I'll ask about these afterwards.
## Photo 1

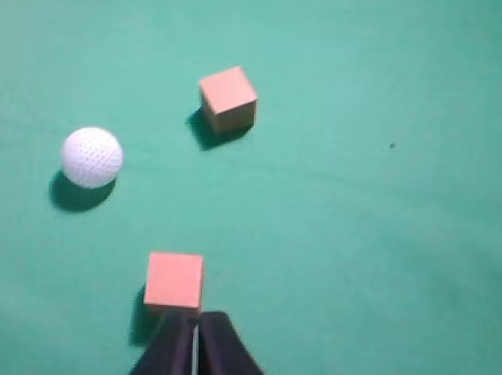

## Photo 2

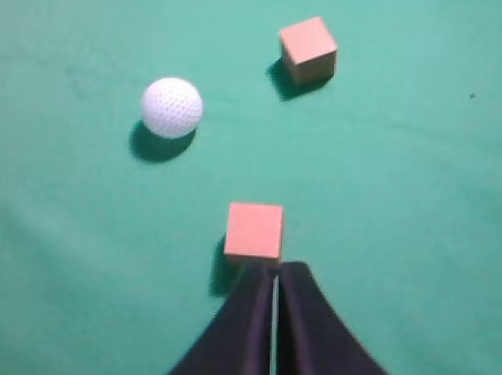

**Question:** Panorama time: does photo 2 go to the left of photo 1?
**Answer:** yes

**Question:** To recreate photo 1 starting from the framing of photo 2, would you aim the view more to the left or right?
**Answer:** right

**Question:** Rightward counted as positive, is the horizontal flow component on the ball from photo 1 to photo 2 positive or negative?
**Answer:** positive

